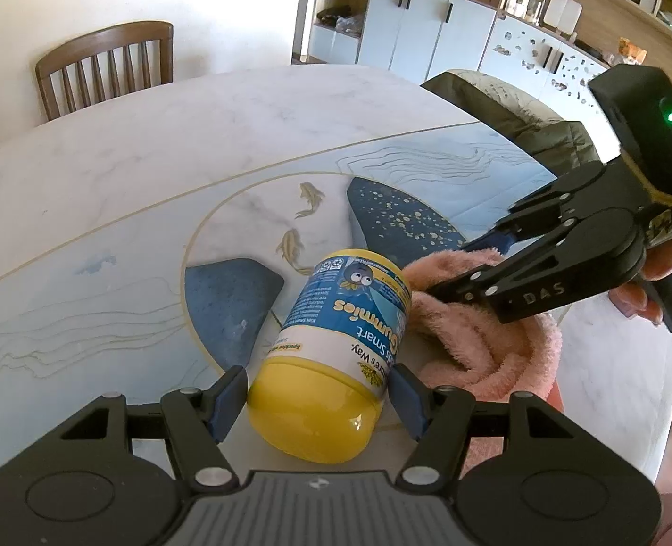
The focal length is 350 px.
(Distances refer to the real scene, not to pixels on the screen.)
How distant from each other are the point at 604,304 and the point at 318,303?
351mm

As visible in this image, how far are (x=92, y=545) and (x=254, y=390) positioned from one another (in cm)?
11.0

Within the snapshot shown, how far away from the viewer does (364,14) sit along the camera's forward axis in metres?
2.102

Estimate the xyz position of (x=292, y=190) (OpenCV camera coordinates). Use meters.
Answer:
(-0.040, -0.078, 0.328)

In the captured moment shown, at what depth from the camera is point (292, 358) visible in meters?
0.144

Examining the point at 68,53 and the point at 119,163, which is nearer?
the point at 119,163

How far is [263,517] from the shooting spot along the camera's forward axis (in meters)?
0.048

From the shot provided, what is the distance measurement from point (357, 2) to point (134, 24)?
2.181 m

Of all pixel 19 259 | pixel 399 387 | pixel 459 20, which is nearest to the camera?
pixel 399 387

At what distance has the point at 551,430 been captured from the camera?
0.235 feet

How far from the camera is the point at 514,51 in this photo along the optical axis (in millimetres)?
1537

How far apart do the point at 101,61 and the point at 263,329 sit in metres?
1.123

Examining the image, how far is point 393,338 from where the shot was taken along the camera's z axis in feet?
0.535

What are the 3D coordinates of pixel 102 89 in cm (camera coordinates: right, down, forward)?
(-72.9, -60.2, 83.8)

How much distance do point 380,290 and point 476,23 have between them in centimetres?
221.7

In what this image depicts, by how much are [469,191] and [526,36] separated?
1.855 meters

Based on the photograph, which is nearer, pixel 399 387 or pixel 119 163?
pixel 399 387

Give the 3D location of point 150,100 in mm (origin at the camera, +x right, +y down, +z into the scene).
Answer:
(-267, -258, 426)

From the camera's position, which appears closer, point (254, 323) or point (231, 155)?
point (254, 323)

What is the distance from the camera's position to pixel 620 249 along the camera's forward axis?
0.115m

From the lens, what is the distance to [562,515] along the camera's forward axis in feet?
0.138

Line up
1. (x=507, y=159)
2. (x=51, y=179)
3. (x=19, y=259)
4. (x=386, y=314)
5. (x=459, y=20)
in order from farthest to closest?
(x=459, y=20) → (x=507, y=159) → (x=51, y=179) → (x=19, y=259) → (x=386, y=314)

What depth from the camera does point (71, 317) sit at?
201mm
